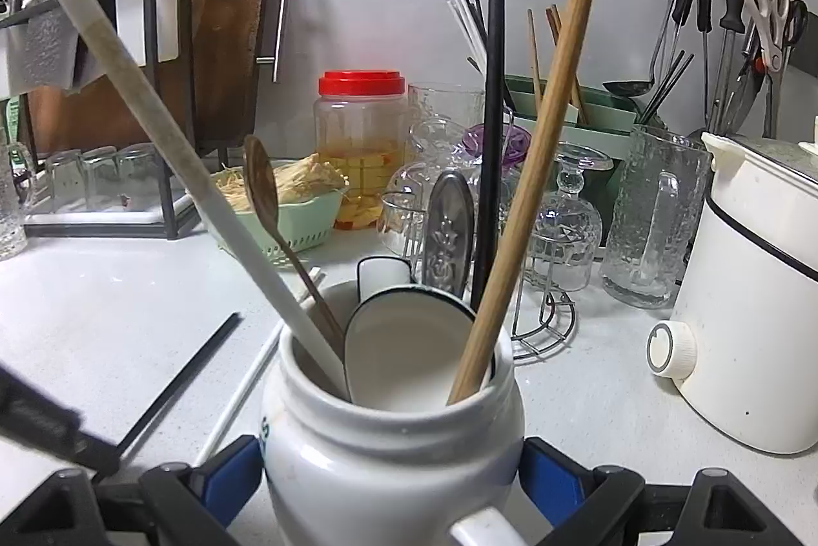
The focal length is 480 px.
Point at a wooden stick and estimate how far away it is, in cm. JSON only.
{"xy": [486, 327], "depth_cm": 10.3}
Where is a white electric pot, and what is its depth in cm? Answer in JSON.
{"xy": [787, 292], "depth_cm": 20.1}
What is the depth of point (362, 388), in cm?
11.3
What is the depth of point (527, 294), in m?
0.402
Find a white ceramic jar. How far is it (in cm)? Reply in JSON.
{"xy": [372, 490], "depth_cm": 10.1}
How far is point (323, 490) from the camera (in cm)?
10.5
